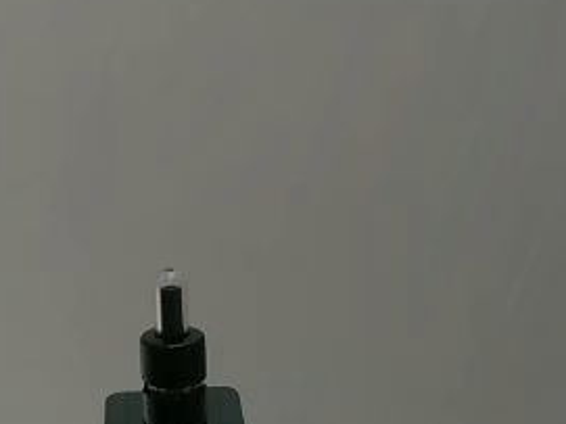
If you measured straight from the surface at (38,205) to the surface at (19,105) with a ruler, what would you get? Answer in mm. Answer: 45
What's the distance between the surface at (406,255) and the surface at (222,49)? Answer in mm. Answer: 99
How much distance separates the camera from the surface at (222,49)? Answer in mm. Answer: 303
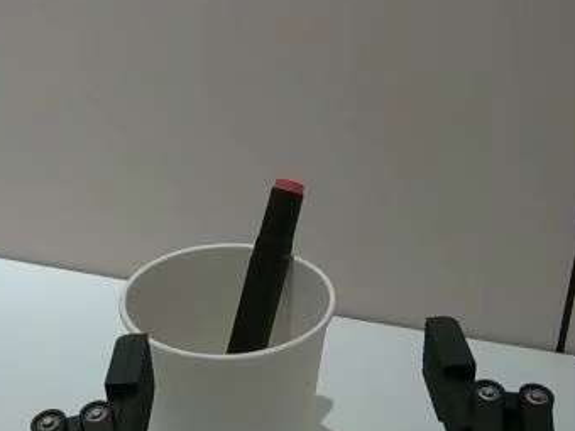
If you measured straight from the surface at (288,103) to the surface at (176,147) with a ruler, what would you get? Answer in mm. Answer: 84
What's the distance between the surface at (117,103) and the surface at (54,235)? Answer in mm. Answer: 124
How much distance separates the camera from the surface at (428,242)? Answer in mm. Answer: 419
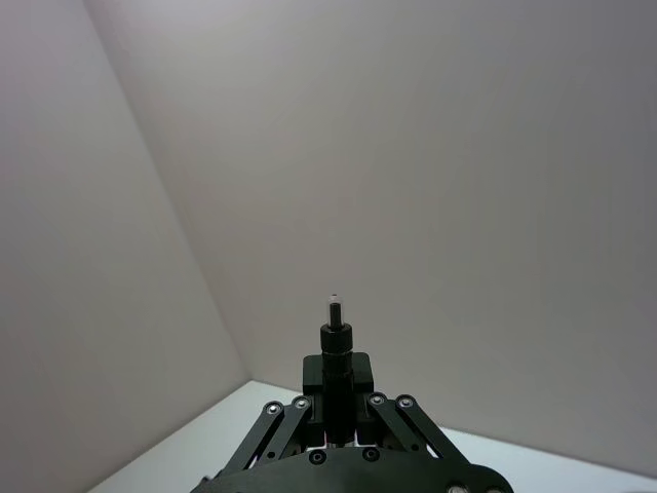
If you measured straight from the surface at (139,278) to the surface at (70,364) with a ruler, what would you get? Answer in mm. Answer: 170
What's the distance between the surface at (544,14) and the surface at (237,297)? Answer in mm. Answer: 627
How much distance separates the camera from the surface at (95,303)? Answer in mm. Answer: 671
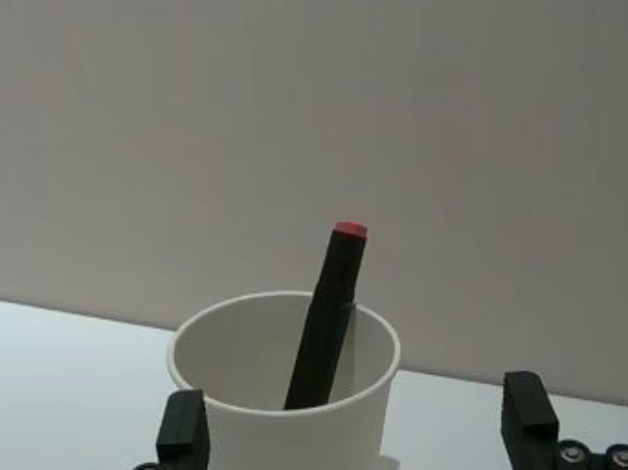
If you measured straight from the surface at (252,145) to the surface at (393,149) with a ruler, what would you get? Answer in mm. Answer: 85
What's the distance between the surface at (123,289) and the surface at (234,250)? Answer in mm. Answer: 93
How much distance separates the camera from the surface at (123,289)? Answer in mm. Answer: 499
